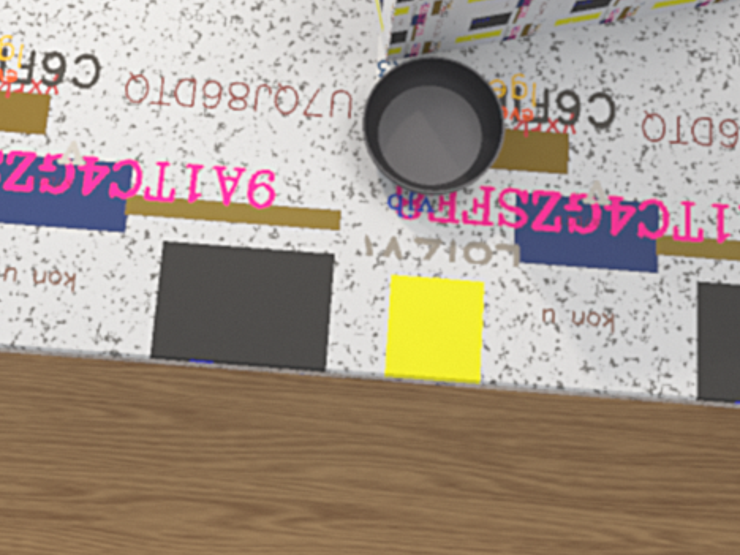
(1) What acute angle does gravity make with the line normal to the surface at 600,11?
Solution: 90 deg.
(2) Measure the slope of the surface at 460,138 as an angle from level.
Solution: 0 deg.
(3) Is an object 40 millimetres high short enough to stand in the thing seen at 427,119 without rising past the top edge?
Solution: No.
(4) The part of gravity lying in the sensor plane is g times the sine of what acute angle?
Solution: 10 deg.
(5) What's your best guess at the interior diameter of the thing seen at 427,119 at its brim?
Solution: 76 millimetres.
